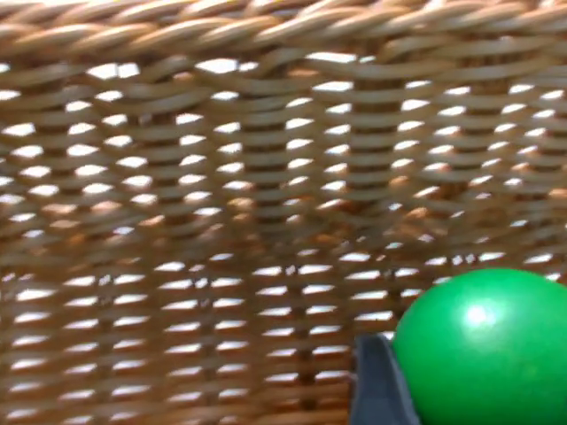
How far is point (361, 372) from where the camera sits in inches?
3.88

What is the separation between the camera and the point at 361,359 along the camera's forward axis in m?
0.10

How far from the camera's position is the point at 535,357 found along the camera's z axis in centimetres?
9.0

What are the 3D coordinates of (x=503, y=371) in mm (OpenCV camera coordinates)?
(36, 24, 90)

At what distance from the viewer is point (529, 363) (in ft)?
0.29

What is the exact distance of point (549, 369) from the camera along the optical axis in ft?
0.29

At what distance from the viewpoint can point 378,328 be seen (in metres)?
0.17

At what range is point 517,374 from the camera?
0.09 m

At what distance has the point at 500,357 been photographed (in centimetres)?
9.0

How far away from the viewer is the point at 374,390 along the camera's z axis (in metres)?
0.09
